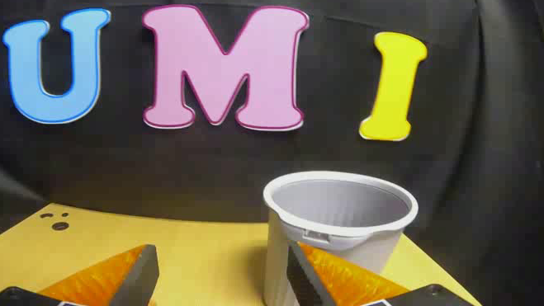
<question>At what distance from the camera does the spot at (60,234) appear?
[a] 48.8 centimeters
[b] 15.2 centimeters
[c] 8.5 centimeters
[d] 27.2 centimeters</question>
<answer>[a]</answer>
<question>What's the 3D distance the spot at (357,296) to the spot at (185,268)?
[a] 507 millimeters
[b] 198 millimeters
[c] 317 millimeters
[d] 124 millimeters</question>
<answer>[a]</answer>
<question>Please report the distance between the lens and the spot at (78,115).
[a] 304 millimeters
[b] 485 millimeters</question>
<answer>[b]</answer>
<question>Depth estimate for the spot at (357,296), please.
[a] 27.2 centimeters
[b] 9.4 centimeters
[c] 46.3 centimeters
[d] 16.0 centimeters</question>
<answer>[b]</answer>
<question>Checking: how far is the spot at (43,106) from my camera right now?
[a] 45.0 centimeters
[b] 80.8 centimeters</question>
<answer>[a]</answer>
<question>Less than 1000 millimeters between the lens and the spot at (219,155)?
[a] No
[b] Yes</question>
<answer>[b]</answer>
